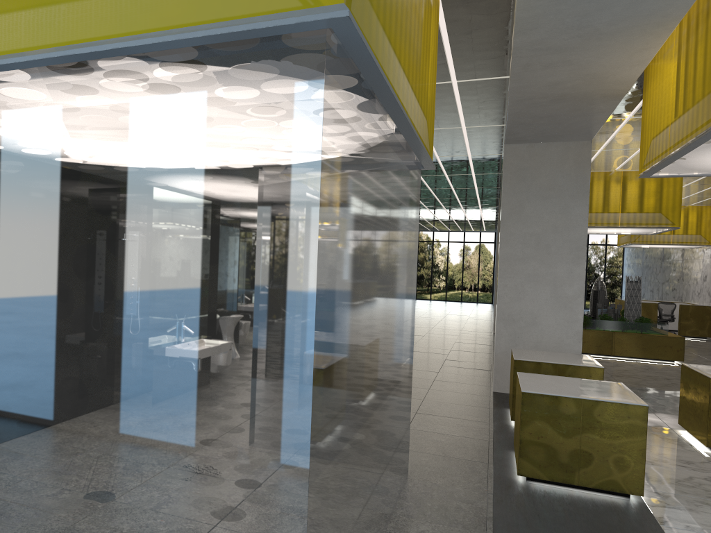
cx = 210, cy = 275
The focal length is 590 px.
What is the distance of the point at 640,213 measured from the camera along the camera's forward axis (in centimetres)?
1823

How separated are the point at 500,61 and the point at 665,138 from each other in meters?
2.61

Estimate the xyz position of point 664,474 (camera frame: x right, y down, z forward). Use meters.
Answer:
(6.00, 2.64, 7.87)

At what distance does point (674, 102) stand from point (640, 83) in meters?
3.28

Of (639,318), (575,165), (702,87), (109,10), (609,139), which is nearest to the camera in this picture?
(109,10)

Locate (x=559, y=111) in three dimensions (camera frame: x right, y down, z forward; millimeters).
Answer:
(5896, -2779, 10029)

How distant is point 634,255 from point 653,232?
84.4ft

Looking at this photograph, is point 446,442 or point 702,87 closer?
point 702,87

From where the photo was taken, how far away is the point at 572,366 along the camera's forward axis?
962 centimetres

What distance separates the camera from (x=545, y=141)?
40.6 feet

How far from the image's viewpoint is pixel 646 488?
7294 mm

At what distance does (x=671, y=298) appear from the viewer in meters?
32.3

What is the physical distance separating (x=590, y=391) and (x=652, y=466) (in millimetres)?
1994

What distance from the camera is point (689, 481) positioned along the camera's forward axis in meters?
7.63

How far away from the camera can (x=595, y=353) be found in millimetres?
19047

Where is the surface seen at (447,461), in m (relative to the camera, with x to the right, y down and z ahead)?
(3.20, 2.53, 8.07)

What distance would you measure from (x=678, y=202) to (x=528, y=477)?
15401 mm

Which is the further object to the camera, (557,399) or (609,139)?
(609,139)

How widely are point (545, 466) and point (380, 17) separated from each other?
5944 mm

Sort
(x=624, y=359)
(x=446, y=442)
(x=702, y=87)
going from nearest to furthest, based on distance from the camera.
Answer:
(x=702, y=87) < (x=446, y=442) < (x=624, y=359)

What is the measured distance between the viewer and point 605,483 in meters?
6.91

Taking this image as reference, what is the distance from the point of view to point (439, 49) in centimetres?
887

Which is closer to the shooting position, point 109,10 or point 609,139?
point 109,10
